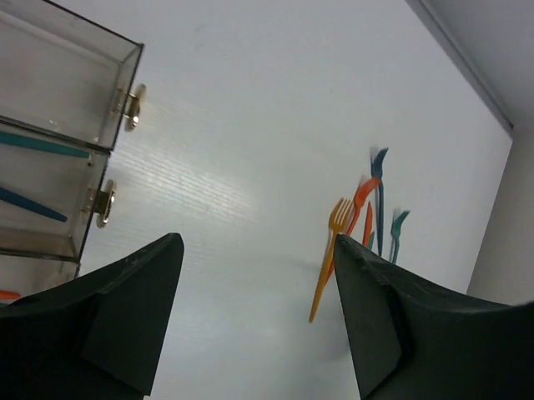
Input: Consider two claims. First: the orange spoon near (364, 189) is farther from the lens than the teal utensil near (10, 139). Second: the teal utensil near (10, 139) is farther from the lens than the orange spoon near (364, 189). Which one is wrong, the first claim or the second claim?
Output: The second claim
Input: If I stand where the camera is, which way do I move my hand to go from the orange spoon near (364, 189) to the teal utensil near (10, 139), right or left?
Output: Left
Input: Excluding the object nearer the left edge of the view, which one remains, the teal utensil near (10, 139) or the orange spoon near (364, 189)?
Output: The orange spoon
